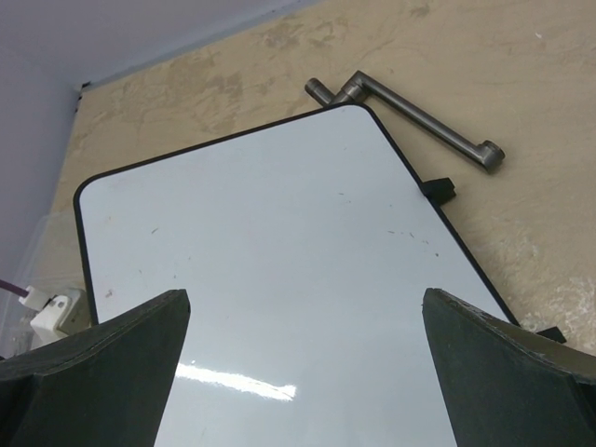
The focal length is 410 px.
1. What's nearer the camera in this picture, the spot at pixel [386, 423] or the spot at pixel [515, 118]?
spot at pixel [386, 423]
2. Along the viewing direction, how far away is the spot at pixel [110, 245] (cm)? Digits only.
34.0
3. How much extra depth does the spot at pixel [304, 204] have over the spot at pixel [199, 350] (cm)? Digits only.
6.1
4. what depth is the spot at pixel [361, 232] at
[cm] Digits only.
34.3
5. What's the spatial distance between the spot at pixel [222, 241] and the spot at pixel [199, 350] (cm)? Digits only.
9.1
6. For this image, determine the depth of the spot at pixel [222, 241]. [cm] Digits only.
34.2
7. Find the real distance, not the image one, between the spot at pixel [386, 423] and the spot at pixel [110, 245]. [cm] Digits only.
25.6
